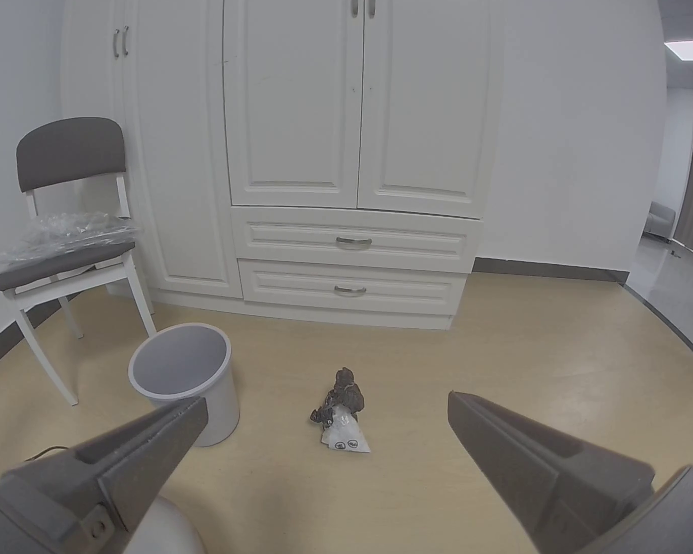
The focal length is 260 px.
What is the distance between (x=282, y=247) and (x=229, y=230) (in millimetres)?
192

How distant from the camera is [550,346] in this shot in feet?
2.978

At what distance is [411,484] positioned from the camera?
0.494 m

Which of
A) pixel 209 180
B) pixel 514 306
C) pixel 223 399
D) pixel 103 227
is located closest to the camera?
pixel 223 399

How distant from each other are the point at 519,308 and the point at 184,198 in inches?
58.96

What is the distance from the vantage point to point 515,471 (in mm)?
56

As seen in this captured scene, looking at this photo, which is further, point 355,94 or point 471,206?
point 471,206

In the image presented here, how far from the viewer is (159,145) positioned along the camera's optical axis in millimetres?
667

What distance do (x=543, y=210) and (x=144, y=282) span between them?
202.0 cm

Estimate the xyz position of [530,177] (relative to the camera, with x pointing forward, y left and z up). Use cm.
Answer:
(120.7, -100.3, 52.3)

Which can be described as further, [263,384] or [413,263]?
[413,263]

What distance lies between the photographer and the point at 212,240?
832 mm

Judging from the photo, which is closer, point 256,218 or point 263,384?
point 263,384

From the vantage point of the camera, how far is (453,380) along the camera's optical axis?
2.550ft

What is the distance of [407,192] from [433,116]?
8.92 inches

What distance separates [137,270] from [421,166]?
42.07 inches

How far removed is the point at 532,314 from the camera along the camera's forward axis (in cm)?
110.7

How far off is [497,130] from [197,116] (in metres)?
0.884

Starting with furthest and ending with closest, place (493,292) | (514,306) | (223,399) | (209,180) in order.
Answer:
(493,292) → (514,306) → (209,180) → (223,399)

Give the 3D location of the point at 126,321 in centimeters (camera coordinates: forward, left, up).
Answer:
(85.4, 90.3, -19.2)

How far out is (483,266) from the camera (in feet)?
4.826

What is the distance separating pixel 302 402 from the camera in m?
0.677

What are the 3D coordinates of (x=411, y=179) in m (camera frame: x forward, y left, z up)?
(0.720, -0.192, 0.280)
